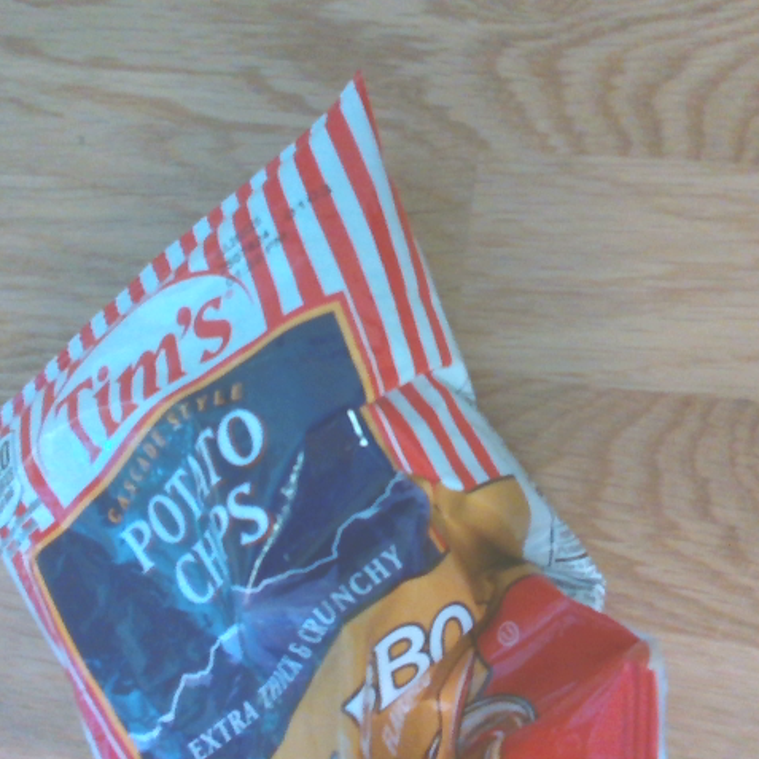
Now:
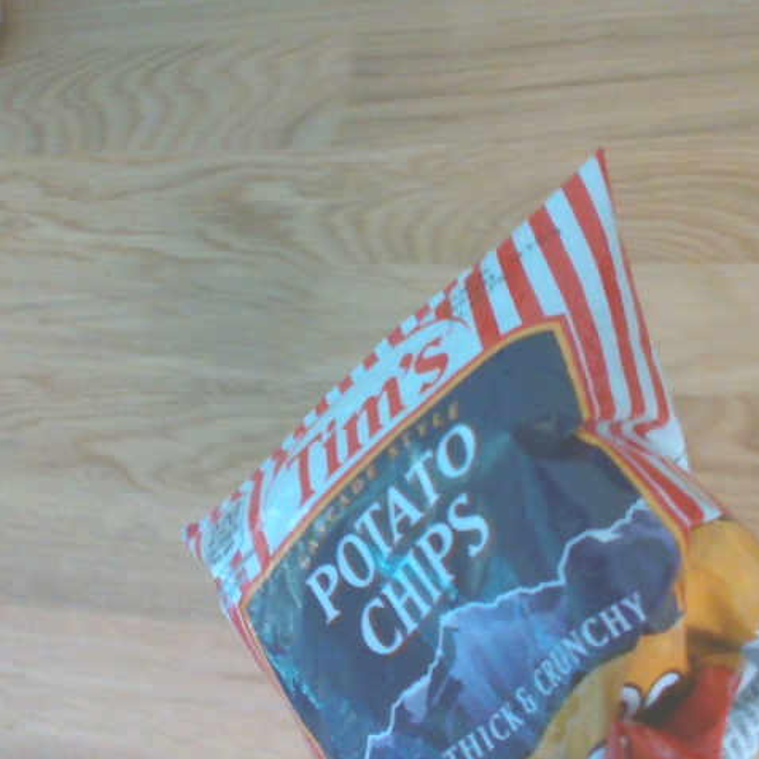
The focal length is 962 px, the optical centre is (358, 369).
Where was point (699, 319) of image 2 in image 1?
out of view
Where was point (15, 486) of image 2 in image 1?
out of view
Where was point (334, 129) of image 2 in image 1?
out of view
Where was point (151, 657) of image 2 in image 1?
out of view
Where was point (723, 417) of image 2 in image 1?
out of view
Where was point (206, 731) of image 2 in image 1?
out of view
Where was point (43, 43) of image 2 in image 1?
out of view
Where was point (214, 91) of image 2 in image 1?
out of view
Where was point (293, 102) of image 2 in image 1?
out of view
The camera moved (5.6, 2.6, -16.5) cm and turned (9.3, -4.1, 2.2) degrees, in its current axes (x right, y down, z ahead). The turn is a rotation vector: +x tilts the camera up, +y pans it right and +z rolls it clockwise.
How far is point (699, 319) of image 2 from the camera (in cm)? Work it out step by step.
Match in image 1: out of view, so can't triangulate
Depth by eye ≈ 34.8 cm
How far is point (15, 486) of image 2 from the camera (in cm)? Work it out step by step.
Match in image 1: out of view, so can't triangulate
Depth by eye ≈ 40.5 cm
